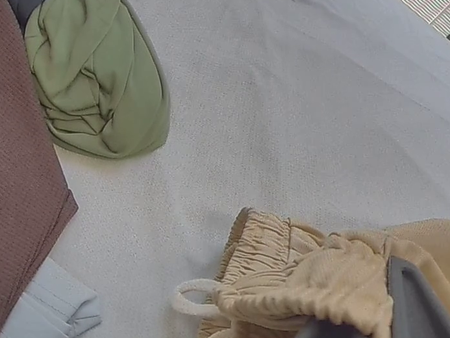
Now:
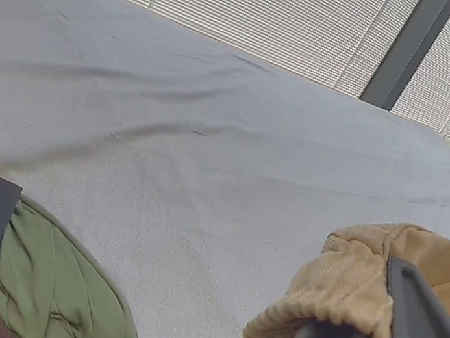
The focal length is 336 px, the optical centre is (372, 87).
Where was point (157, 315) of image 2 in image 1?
[195, 124]
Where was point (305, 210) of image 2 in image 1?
[374, 99]
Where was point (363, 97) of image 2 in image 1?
[449, 39]
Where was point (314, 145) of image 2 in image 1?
[396, 53]
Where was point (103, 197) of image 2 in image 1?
[180, 8]
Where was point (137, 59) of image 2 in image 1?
out of view
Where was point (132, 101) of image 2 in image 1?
out of view
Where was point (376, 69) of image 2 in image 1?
out of view
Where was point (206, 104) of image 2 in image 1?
out of view
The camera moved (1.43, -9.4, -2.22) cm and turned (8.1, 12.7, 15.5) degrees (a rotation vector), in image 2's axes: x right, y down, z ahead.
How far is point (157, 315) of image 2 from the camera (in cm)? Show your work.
Match in image 1: (195, 124)
Lens distortion: too large to triangulate
Estimated depth ≈ 22.8 cm
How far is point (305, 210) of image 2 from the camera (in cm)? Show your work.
Match in image 1: (374, 99)
Lens distortion: too large to triangulate
Estimated depth ≈ 51.1 cm
